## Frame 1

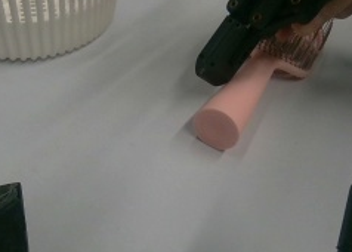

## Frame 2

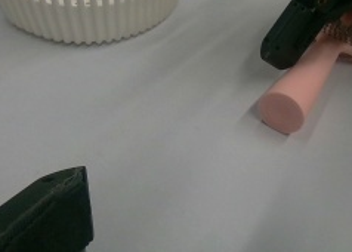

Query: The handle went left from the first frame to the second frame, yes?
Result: No
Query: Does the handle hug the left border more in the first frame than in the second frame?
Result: Yes
